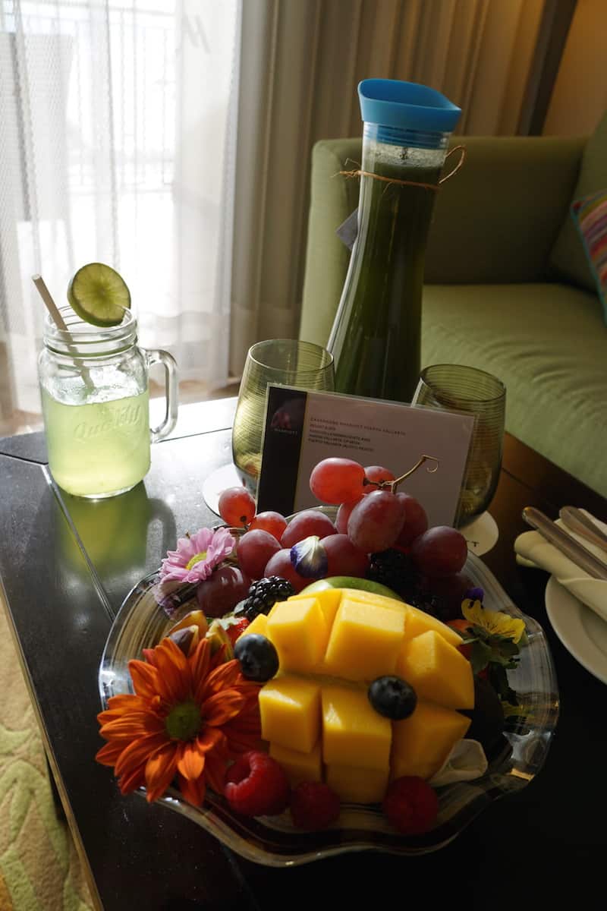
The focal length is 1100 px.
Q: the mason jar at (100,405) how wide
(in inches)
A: ~4.2 in.
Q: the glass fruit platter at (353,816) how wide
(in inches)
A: ~10.0 in.
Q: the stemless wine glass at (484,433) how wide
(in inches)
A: ~2.9 in.
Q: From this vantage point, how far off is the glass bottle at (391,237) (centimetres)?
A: ~84.0 cm.
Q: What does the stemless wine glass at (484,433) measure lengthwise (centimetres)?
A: ~11.3 cm.
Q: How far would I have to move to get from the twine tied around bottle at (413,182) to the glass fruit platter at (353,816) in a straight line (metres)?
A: ~0.450 m.
